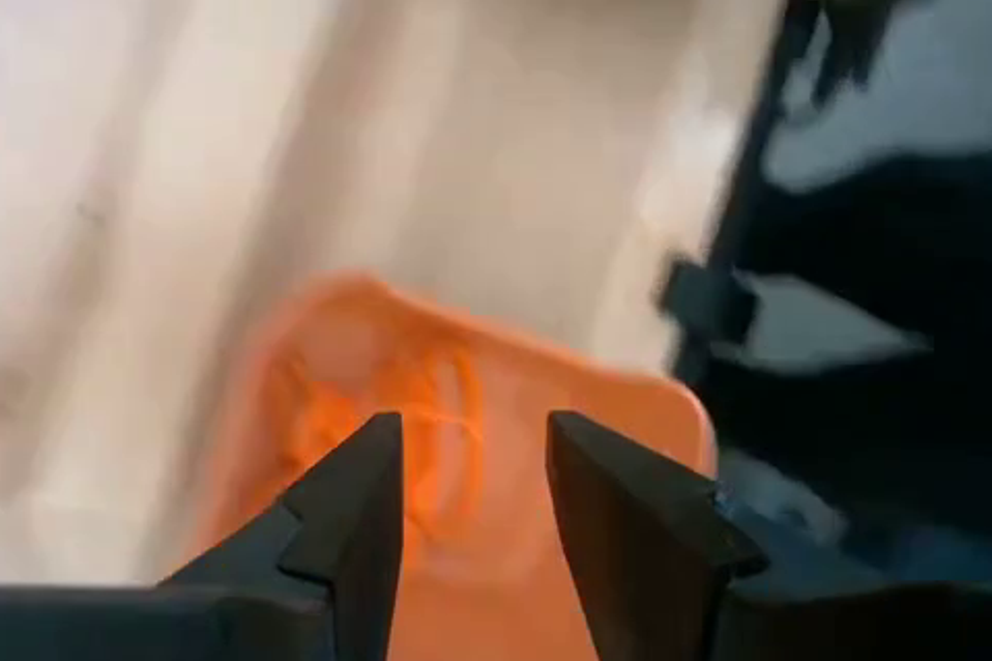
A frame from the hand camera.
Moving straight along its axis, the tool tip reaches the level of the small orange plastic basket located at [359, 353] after 5 in.
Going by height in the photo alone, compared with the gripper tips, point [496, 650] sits lower.
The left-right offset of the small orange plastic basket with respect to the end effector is 1 in left.
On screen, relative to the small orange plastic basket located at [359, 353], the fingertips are lower.
